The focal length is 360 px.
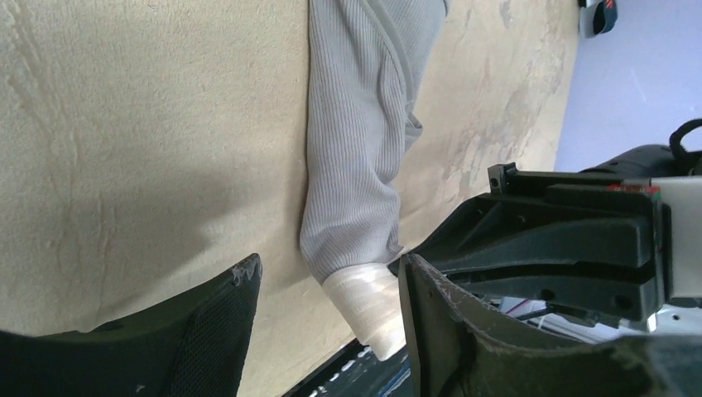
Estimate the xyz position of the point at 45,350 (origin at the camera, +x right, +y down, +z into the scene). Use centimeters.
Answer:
(-3.9, 1.8, 4.4)

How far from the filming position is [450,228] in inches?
8.75

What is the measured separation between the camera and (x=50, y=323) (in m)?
0.118

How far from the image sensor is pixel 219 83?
0.143 metres

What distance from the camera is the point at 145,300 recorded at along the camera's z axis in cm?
14.0

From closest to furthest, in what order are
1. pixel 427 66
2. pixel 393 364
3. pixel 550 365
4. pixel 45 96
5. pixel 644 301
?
pixel 550 365, pixel 45 96, pixel 644 301, pixel 427 66, pixel 393 364

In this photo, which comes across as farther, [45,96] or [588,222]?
[588,222]

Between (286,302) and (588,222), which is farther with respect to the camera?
(286,302)

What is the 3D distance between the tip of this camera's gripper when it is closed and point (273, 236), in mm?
50

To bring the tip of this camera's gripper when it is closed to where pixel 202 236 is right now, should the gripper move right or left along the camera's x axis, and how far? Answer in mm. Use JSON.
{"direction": "left", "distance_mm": 59}

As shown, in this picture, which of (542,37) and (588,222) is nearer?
(588,222)

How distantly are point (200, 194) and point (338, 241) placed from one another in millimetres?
74

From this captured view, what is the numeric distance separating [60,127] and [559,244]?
8.13 inches

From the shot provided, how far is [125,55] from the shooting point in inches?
4.59

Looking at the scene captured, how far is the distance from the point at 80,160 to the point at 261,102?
0.072 m

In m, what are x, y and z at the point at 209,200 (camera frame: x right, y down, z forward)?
(-0.063, -0.001, 0.151)

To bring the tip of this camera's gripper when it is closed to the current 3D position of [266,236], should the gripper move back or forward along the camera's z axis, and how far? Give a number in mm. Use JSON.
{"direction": "forward", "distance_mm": 31}

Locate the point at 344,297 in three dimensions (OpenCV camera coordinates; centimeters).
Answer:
(-0.6, 4.9, 18.2)

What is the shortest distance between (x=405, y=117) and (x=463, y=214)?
71 millimetres

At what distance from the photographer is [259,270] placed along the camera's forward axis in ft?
0.464

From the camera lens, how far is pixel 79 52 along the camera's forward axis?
0.108 m

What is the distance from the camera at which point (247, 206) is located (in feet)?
0.548

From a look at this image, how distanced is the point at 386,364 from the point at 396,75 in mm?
239

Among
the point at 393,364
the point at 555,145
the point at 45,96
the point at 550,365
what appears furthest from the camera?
the point at 555,145

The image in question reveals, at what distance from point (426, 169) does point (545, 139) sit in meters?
0.382

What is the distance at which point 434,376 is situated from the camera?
0.336 feet

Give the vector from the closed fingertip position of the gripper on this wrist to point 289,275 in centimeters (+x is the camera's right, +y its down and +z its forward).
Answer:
(-3.0, 1.6, 5.0)
